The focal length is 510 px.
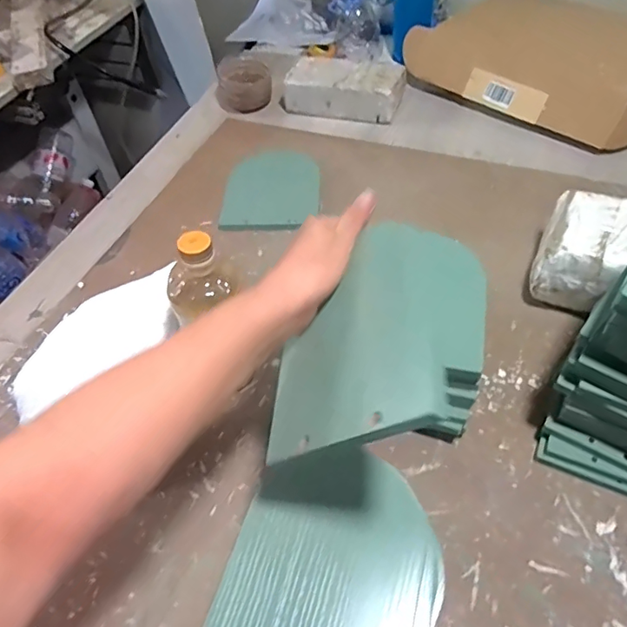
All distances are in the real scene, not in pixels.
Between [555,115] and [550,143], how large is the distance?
46mm

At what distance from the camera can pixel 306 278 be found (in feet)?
1.204

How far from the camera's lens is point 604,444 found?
48.4 cm

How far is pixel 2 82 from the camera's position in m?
1.212

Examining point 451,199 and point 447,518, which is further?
point 451,199

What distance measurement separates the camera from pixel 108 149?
195.1 centimetres

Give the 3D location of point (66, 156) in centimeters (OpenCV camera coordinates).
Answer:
(-80.9, -51.3, 166.5)

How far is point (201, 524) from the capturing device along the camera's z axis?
0.500 metres

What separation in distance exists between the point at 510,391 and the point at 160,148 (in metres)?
0.739

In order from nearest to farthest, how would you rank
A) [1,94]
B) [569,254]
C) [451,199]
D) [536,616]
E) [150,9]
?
1. [536,616]
2. [569,254]
3. [451,199]
4. [1,94]
5. [150,9]

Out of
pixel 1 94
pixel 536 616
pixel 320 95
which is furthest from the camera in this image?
pixel 1 94

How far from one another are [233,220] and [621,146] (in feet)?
2.083

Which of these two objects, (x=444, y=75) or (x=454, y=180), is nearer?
(x=454, y=180)

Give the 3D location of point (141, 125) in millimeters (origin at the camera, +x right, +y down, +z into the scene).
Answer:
(-656, -715, 1934)

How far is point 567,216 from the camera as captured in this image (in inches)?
23.32

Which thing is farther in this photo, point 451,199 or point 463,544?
point 451,199

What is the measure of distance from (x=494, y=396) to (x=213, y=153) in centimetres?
63.0

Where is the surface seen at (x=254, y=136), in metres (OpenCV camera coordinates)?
(-0.105, -0.316, 0.908)

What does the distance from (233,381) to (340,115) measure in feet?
2.397

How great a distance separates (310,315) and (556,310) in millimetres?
396

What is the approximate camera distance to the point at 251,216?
30.29 inches

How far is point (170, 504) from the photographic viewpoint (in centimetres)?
51.6

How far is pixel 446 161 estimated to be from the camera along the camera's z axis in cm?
79.5
